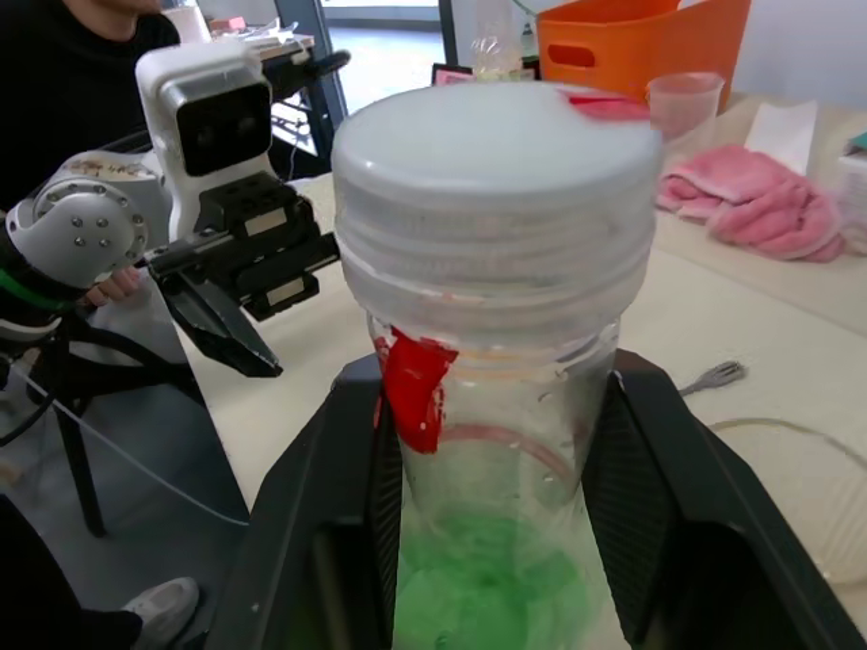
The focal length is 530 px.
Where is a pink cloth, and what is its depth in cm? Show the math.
Pixel: (753, 203)
Endpoints: (684, 165), (840, 251)
Span in the image = sqrt((840 - 684)^2 + (251 - 165)^2) = 178 px
True span ≈ 15.8 cm
Distance = focal length * true span / span in the image = 530 * 15.8 / 178 = 47.0 cm
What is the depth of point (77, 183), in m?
0.272
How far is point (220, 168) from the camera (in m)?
0.226
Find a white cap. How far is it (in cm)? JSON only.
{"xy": [495, 220], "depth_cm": 5.3}
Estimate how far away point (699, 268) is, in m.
0.445
